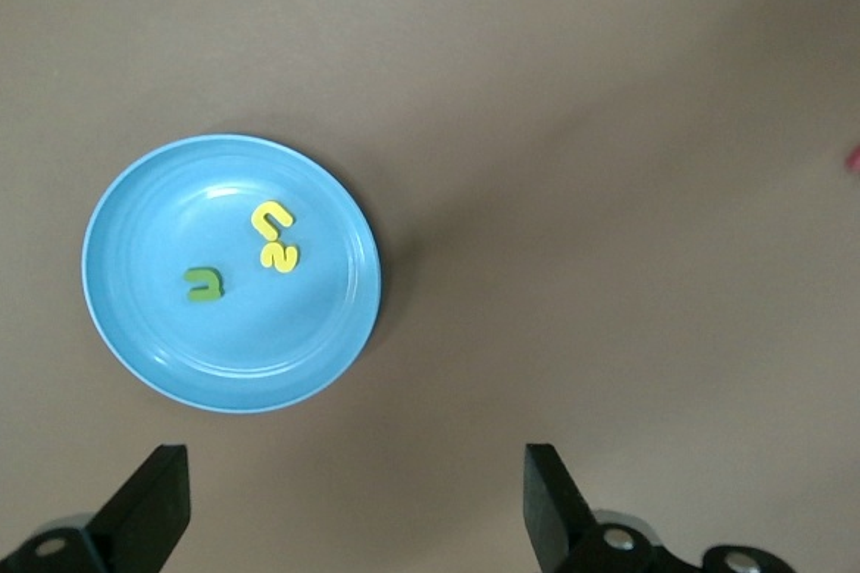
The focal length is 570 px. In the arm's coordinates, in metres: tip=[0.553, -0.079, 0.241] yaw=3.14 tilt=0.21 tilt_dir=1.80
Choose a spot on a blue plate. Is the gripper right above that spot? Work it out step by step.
Blue plate: at (202, 300)
Spot straight below the gripper: (361, 236)
Offset right in the picture ≈ -0.113 m
Offset up in the picture ≈ -0.045 m
Picture right, in the arm's axes = (cos(yaw), sin(yaw)) = (cos(3.14), sin(3.14)) = (-1.000, 0.002)
Picture up, in the arm's axes = (-sin(yaw), cos(yaw)) = (-0.002, -1.000)
Move = offset right * picture right + offset up * picture up = -0.113 * (-1.000, 0.002) + (-0.045) * (-0.002, -1.000) = (0.113, 0.045) m
Target = tip + move = (0.553, -0.079) + (0.113, 0.045) = (0.666, -0.034) m
Distance to move = sqrt(0.113^2 + 0.045^2) = 0.122 m
Lined up (within 0.02 m)? 0.122 >= 0.02, so no
